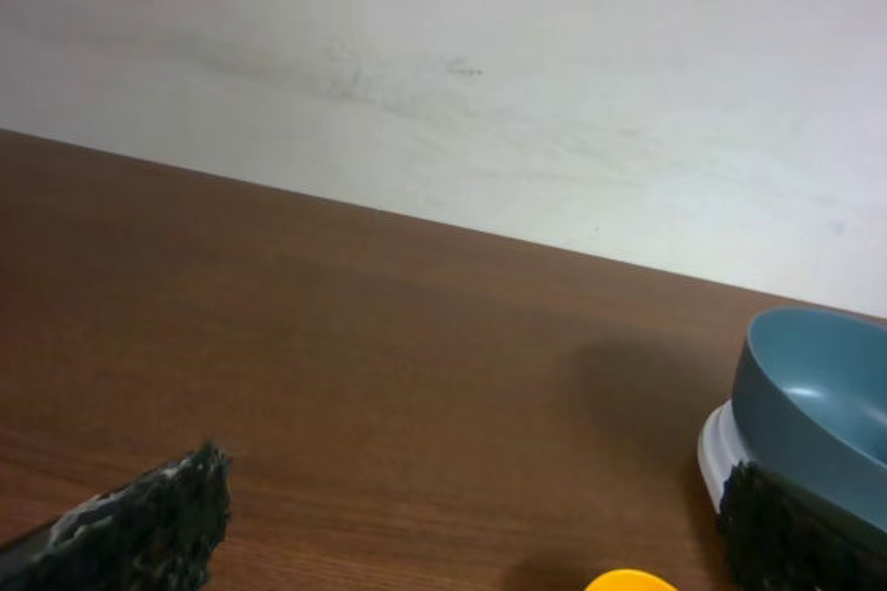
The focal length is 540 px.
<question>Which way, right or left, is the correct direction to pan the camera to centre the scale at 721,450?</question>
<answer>right</answer>
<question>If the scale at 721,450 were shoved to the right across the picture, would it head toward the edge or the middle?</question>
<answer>the edge</answer>
